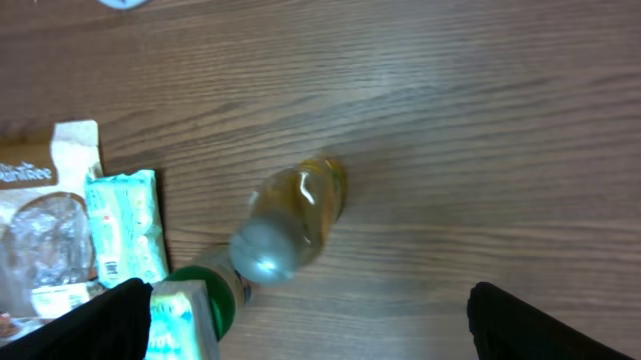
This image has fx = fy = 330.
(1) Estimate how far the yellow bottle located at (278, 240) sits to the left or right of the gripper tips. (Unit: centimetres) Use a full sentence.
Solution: The lateral shift required before the jaws line up with the yellow bottle located at (278, 240) is 1.7 cm left.
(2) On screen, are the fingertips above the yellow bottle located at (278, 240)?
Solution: No.
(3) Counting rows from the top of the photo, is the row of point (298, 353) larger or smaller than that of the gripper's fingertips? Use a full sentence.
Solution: The row number is larger for point (298, 353).
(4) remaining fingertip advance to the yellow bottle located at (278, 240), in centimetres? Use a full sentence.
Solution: Ignoring sideways offset, the yellow bottle located at (278, 240) is ahead of the fingertips along the gripper's pointing direction by 4.4 cm.
